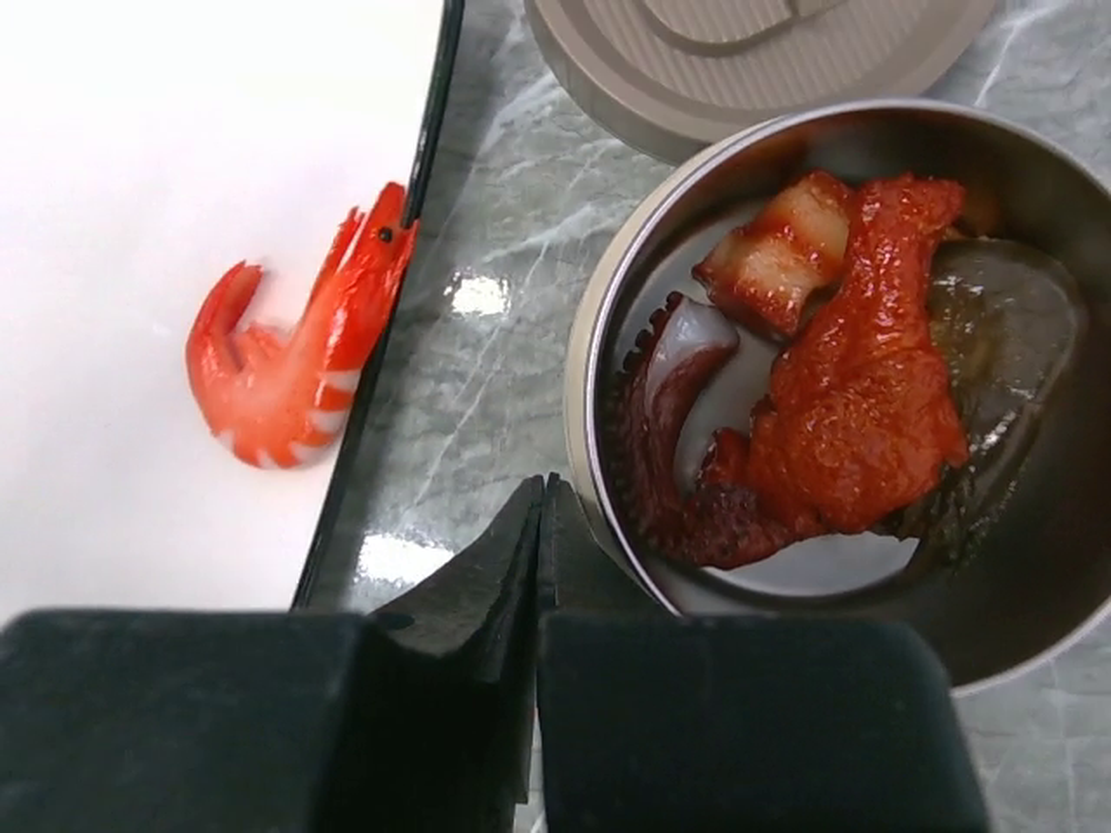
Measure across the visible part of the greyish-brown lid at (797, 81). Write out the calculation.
True span ≈ 8.7 cm
Opposite edges: (559, 81), (934, 81)
Apparent span = 934 − 559 = 375 px
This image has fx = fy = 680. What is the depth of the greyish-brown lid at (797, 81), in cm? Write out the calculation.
Distance from the camera = focal length × true span / apparent span = 680 × 8.7 / 375 = 15.8 cm
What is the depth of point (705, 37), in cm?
15.5
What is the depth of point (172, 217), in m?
0.166
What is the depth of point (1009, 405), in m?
0.134
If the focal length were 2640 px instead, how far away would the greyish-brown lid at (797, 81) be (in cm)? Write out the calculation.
Distance from the camera = focal length × true span / apparent span = 2640 × 8.7 / 375 = 61.2 cm
